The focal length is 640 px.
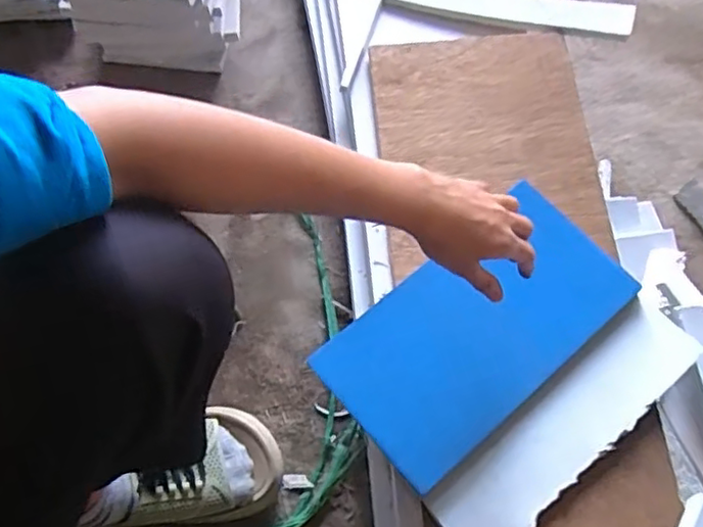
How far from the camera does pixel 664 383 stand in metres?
0.58

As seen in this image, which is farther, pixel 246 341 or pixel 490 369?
pixel 246 341

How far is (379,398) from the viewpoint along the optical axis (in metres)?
0.56

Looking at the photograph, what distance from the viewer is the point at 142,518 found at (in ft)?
1.83

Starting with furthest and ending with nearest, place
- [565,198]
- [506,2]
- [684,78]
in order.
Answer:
[684,78], [506,2], [565,198]

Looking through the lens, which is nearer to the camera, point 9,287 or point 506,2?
point 9,287

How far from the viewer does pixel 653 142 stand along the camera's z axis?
81.8 cm

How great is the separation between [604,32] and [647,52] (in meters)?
0.17

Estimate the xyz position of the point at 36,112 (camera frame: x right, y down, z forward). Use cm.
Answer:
(-12.8, -6.1, 25.5)

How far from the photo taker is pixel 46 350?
0.37 meters

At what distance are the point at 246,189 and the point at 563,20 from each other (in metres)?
0.56

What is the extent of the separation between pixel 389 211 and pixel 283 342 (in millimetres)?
321

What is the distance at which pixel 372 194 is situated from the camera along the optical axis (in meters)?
0.38

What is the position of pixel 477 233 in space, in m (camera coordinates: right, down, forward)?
(0.088, -0.021, 0.454)

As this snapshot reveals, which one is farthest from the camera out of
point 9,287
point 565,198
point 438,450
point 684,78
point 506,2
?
point 684,78

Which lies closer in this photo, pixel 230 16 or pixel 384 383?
pixel 384 383

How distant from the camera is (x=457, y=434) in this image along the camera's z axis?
556mm

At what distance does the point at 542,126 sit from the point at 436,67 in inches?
5.27

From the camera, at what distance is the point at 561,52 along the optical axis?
2.443 feet

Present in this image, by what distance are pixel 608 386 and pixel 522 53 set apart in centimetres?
38.4

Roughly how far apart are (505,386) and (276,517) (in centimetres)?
25.4

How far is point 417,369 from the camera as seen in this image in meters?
0.58

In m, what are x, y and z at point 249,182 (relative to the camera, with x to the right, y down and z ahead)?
(-0.054, -0.043, 0.339)
